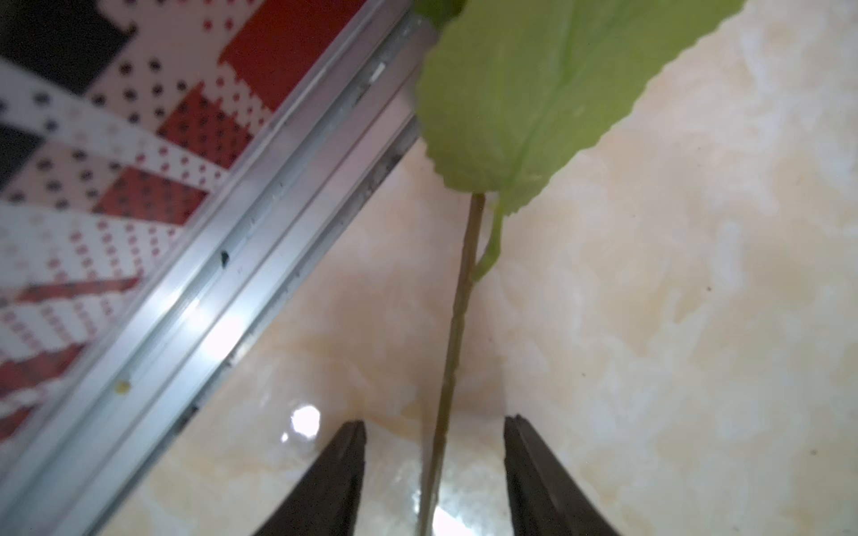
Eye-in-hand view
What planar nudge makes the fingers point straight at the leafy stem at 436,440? Right: 0.1 cm, then down: 0.8 cm.
